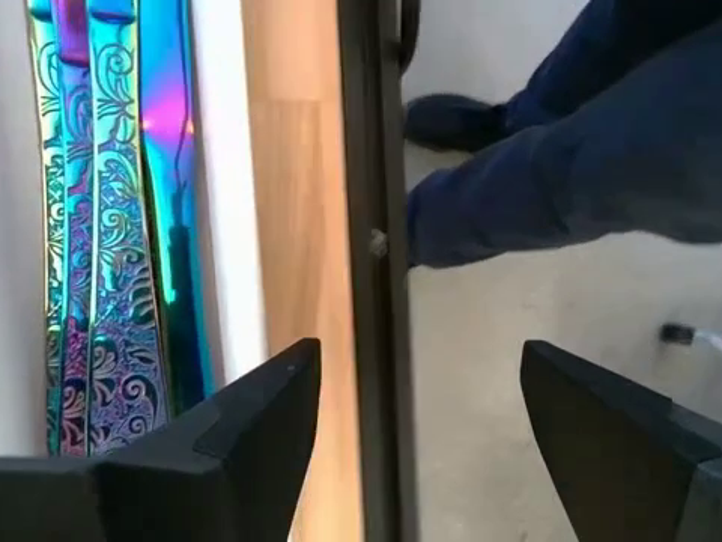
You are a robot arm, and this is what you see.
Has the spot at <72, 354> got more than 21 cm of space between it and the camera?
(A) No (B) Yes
A

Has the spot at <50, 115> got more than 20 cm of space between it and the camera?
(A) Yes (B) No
B

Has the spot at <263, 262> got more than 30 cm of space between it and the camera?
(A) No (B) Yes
A

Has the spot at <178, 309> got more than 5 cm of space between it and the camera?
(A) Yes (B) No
A

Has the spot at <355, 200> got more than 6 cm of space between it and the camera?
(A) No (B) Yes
B

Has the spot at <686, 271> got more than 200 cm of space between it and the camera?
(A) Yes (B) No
B

